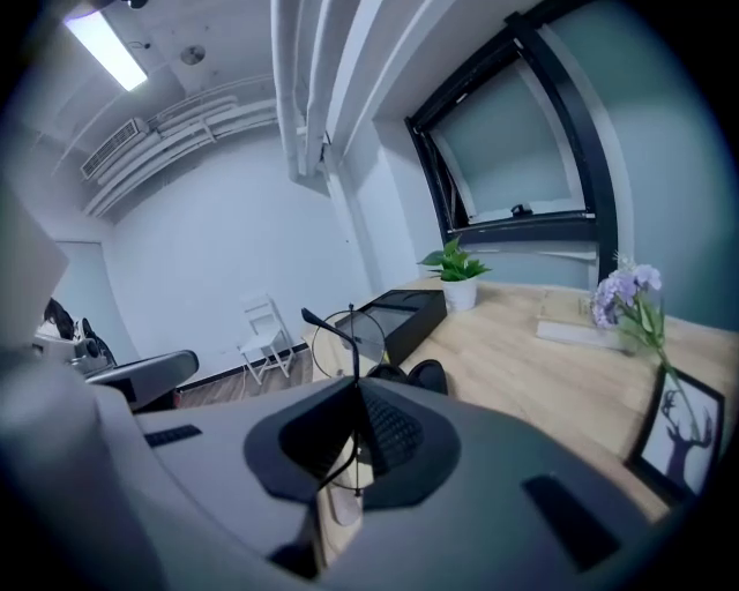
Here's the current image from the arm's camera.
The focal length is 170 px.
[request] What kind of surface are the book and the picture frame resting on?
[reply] A light wooden table
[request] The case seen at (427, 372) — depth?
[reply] 0.28 m
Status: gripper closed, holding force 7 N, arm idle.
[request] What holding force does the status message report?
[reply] The reported holding force is 7 N.
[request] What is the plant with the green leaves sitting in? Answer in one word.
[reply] Pot
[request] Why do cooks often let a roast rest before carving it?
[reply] Resting helps the meat keep its juices when it is cut.
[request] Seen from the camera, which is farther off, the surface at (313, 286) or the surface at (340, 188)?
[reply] the surface at (313, 286)
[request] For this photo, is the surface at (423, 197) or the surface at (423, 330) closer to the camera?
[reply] the surface at (423, 330)
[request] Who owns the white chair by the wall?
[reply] I can't tell who owns the chair from a photo.
